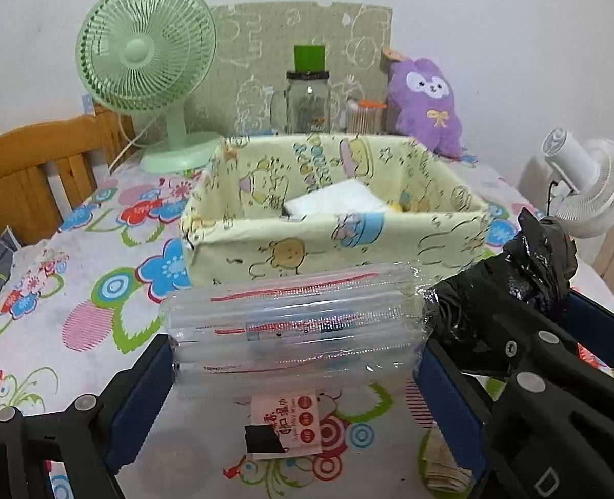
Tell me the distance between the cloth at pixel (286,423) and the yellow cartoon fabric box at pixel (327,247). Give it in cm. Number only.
10.5
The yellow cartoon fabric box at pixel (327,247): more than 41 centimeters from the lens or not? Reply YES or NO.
NO
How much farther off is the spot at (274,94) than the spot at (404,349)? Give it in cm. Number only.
47.7
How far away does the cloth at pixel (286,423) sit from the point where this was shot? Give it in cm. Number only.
16.3
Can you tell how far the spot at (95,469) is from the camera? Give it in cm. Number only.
4.2
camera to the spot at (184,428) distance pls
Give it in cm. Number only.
16.4
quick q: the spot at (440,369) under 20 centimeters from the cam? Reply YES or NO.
YES
